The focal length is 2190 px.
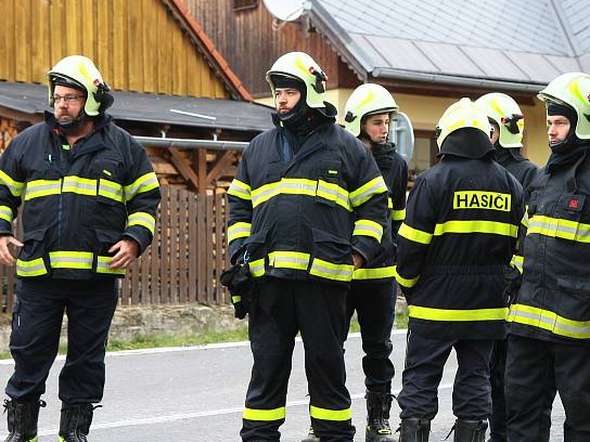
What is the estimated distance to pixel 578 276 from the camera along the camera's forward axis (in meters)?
10.3

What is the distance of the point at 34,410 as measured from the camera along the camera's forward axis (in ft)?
38.5

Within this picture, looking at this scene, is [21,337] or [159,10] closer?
[21,337]

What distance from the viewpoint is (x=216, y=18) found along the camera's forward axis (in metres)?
41.8

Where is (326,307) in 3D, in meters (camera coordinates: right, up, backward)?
(0.17, -0.46, -11.64)

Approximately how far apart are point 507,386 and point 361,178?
5.21 ft

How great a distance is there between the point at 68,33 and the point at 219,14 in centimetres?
1040

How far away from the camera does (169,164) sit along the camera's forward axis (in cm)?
3057

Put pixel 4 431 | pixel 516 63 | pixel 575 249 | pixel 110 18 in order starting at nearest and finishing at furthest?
pixel 575 249 → pixel 4 431 → pixel 110 18 → pixel 516 63

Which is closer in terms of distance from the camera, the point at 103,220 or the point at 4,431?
the point at 103,220

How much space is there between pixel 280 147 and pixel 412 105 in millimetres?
27494

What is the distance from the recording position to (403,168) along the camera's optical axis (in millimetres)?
13316

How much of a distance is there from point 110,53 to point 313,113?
69.2 ft

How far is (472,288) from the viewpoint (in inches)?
437

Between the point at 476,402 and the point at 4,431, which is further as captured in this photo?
the point at 4,431

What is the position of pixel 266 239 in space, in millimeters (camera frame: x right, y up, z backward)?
(-151, -100, -11486)

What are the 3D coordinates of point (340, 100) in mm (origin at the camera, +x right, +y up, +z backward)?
(764, 2052, -37165)

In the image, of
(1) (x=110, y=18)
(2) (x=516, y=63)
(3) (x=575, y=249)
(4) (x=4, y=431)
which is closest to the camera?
(3) (x=575, y=249)

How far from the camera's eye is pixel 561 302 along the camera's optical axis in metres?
10.3

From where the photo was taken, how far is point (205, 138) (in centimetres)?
3062

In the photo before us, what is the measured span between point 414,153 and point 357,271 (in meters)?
27.0

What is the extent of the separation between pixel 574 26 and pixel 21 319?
34337 mm

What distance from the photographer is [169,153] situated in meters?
30.4
